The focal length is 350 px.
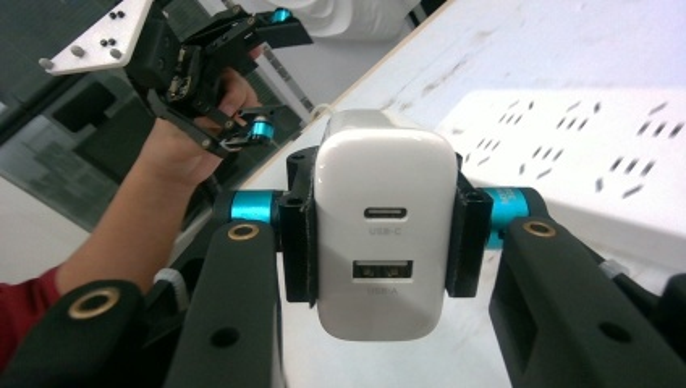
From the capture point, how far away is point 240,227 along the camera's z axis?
79 mm

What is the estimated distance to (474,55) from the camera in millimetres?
403

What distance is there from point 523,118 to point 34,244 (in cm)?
196.6

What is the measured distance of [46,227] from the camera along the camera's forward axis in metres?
1.538

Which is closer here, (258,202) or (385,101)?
(258,202)

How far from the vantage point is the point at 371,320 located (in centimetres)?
9.8

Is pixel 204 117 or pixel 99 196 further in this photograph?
pixel 99 196

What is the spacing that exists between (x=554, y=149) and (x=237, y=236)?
0.193 metres

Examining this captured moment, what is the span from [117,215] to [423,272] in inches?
14.13

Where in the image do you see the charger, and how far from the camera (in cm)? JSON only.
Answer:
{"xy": [384, 220], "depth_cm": 8.9}

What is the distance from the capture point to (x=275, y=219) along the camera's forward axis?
9.0cm

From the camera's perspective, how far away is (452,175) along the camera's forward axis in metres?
0.086

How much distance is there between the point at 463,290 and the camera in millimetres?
94

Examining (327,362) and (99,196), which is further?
(99,196)

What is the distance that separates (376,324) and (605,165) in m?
0.151

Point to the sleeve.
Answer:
(23, 301)

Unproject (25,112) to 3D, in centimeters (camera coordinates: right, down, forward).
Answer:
(-136.5, -35.0, 150.3)

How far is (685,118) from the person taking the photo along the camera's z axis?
16.5 centimetres

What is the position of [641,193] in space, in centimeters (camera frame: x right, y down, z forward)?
(13.2, 0.0, 15.4)
